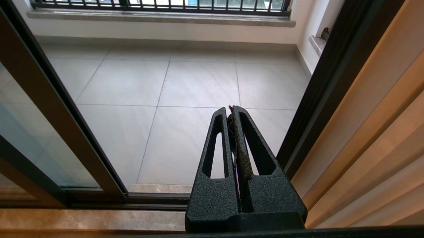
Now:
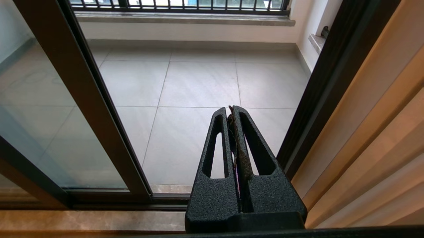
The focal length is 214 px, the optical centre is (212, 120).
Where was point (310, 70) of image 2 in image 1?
[310, 72]
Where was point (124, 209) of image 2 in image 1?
[122, 208]
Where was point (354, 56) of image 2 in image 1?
[355, 58]
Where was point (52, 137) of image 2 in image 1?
[51, 135]
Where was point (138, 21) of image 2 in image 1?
[139, 20]
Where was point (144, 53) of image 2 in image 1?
[144, 52]
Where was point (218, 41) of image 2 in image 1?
[219, 41]
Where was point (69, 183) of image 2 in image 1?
[68, 182]
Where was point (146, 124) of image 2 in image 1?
[145, 123]
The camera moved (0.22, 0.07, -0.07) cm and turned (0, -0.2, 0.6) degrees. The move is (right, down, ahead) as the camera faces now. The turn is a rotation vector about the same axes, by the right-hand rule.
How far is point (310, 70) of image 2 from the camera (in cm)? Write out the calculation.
Same point in image 1: (310, 72)
Lens distortion: small
Without the rotation = (310, 72) rotated by (0, 0.2, -0.6) degrees = (310, 71)
Shift in y = 71 - 70 = 1 px, too small to triangulate
Estimated depth ≈ 170.3 cm
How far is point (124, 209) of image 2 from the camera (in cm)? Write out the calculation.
Same point in image 1: (122, 208)
Lens distortion: small
Without the rotation = (122, 208) rotated by (0, 0.2, -0.6) degrees = (124, 209)
Shift in x = 124 - 124 = 0 px, too small to triangulate
Estimated depth ≈ 98.7 cm
